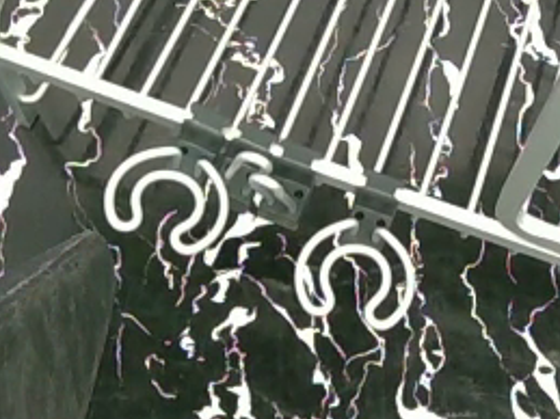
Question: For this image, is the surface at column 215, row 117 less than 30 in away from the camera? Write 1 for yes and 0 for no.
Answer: 1

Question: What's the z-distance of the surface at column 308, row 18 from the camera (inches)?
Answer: About 18.9 in

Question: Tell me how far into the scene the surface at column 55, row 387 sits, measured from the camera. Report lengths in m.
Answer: About 0.126 m

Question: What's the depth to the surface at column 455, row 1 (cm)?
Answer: About 48.4 cm

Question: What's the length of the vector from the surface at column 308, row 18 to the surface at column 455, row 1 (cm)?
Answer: About 8.8 cm

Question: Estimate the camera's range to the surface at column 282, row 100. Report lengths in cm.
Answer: About 45.9 cm

